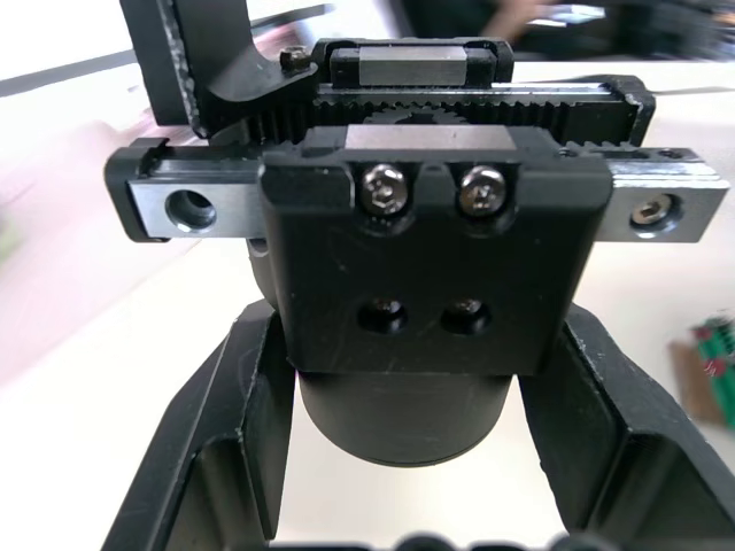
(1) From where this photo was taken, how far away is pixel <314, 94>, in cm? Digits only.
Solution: 7.1
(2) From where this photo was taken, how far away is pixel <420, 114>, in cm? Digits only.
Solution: 6.7
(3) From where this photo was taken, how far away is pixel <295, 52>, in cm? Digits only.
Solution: 7.4
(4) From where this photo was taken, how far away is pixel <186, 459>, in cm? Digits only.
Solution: 5.7
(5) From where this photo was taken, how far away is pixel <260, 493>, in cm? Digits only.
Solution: 6.4
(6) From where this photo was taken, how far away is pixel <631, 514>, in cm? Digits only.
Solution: 6.2
